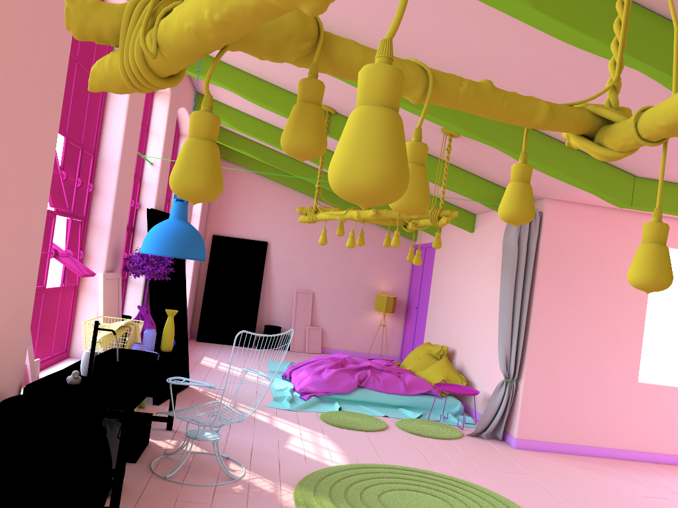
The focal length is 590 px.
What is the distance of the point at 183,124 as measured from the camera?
8.72 m

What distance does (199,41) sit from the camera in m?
1.06

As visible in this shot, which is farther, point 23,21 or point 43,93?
point 43,93

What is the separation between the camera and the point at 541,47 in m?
3.77

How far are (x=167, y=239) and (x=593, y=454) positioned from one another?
5480mm

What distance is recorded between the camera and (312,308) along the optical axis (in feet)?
41.2

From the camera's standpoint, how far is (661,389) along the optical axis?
276 inches

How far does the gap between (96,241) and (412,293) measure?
8.28 meters

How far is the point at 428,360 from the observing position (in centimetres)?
907

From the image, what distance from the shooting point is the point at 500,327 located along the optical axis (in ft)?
22.7

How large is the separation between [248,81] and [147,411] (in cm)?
386

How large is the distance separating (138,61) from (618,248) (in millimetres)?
6864

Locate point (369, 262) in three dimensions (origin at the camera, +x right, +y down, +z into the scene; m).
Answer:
(0.65, 0.05, 12.70)

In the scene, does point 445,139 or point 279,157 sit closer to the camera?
point 445,139

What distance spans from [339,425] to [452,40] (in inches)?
171

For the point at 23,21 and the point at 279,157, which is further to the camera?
the point at 279,157

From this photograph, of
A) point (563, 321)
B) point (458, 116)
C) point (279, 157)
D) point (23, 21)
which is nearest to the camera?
point (23, 21)

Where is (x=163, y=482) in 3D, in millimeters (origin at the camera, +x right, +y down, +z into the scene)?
(-1321, 1674, 4427)

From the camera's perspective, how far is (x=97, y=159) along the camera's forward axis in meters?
5.13

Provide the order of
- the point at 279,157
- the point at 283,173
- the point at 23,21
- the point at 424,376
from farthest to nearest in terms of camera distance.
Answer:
1. the point at 283,173
2. the point at 279,157
3. the point at 424,376
4. the point at 23,21

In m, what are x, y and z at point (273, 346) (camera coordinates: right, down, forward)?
(-1.35, 1.77, 12.07)

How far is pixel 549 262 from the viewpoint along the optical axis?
6849 mm

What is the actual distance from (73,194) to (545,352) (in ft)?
17.2
